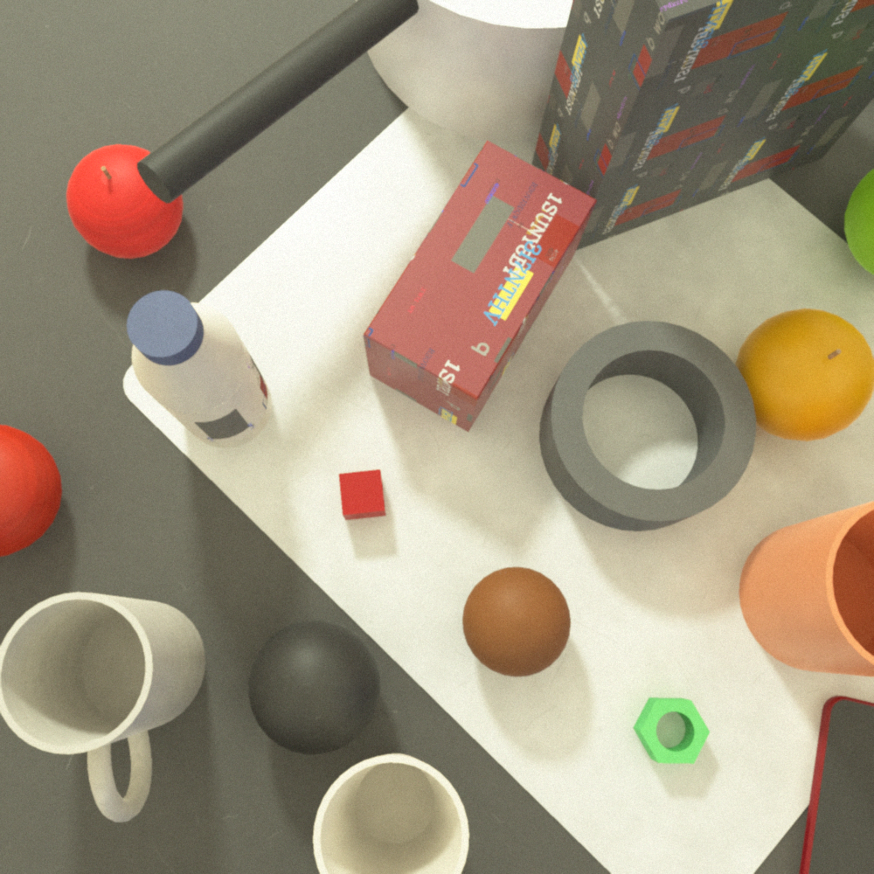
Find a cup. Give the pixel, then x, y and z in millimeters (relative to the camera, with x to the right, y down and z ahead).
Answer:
(391, 821), at (-24, 202, 485)

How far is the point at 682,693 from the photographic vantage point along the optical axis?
0.506 meters

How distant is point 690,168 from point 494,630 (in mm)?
271

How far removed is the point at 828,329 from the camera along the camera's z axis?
0.484 m

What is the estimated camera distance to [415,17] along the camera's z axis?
0.485 meters

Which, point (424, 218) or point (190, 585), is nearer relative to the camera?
point (190, 585)

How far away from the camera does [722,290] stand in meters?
0.556

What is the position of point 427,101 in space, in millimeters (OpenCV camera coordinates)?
(-6, -202, 555)

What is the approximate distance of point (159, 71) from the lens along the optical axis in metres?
0.579

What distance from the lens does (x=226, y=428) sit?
0.486 metres

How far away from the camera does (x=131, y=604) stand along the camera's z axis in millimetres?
427

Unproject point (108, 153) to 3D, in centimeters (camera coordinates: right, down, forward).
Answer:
(-18.1, -15.6, 50.7)

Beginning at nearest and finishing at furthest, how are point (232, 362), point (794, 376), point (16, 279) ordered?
1. point (232, 362)
2. point (794, 376)
3. point (16, 279)

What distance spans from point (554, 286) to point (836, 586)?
0.765ft

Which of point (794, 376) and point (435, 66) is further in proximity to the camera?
point (435, 66)

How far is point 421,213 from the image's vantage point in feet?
1.844

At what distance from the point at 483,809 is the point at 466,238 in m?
0.303

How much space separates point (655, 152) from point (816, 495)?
21.9 centimetres

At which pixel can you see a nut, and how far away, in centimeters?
(690, 736), 49.0 centimeters
